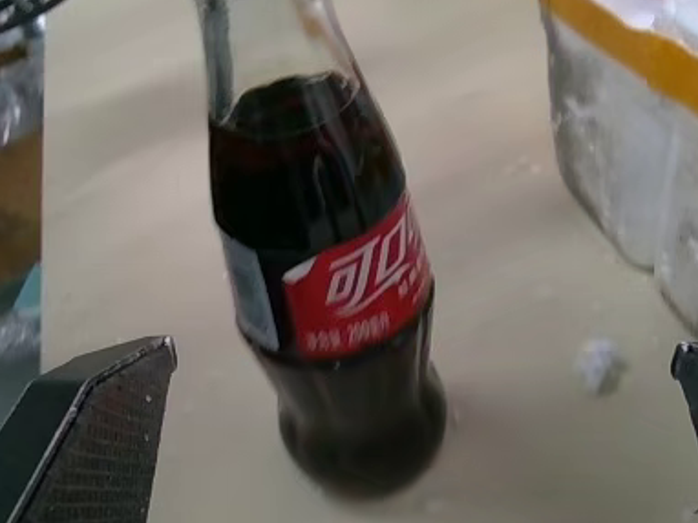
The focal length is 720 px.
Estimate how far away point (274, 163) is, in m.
0.158
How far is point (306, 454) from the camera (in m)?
0.229
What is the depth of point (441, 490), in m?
0.240
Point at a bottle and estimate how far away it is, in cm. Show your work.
Pixel: (311, 202)
Opposite edges: (213, 204), (401, 163)
Apparent span = sqrt((401 - 213)^2 + (204 - 163)^2) = 192 px
Real span ≈ 4.5 cm
Distance from the camera = focal length * real span / apparent span = 720 * 4.5 / 192 = 16.9 cm
